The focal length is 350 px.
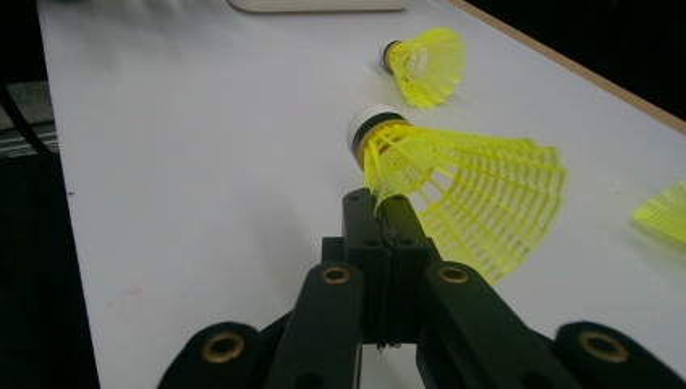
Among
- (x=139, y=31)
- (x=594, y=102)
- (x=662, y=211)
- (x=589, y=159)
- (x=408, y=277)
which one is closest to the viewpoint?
(x=408, y=277)

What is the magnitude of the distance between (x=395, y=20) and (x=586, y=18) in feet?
4.140

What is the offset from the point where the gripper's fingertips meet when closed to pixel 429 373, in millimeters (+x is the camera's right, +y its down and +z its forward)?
(9, 29, -42)

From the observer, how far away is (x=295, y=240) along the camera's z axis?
0.621 feet

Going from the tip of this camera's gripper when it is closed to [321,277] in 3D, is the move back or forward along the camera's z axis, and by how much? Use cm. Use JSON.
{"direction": "back", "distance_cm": 4.2}

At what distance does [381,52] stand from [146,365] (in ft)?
0.995

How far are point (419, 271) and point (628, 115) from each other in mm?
410

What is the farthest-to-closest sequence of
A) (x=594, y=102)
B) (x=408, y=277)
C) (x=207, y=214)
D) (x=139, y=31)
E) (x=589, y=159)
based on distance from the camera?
(x=594, y=102) > (x=139, y=31) > (x=589, y=159) > (x=207, y=214) > (x=408, y=277)

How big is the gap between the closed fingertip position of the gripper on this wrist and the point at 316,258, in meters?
0.080

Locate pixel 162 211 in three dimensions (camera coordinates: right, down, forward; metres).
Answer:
(-0.097, 0.009, 0.188)

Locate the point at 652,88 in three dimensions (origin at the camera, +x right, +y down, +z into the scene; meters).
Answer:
(1.251, -0.426, 1.408)

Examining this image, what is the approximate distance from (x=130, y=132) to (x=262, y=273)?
0.136 metres

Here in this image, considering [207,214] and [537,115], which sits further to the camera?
[537,115]

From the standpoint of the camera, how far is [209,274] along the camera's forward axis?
0.552ft

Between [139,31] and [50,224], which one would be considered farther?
[139,31]

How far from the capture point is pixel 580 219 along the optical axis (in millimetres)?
238

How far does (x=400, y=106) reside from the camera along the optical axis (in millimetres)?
300

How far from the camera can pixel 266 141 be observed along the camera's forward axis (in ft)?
0.789

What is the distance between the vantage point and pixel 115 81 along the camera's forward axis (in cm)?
26.0

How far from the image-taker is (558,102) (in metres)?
0.354

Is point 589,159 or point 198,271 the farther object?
point 589,159

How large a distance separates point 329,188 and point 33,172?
10.03 inches

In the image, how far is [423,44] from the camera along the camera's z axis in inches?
11.70

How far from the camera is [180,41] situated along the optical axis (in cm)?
31.6

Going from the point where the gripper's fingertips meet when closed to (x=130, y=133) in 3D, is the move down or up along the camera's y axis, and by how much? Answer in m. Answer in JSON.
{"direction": "up", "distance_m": 0.046}

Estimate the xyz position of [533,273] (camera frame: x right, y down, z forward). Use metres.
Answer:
(0.109, 0.045, 0.199)

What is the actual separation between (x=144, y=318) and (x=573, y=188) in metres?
0.286
